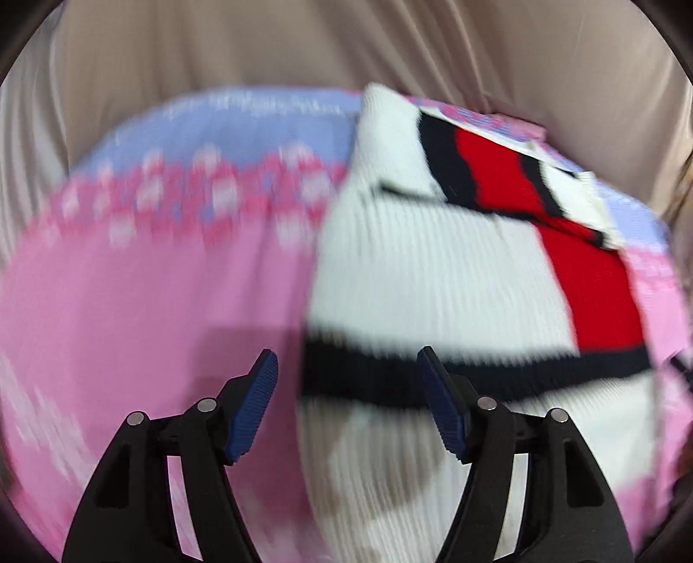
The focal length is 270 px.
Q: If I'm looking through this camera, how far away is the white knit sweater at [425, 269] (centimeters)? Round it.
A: Estimated at 19cm.
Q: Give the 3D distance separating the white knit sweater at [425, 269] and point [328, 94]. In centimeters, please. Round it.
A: Just about 37cm.
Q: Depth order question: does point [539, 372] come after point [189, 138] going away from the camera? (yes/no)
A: No
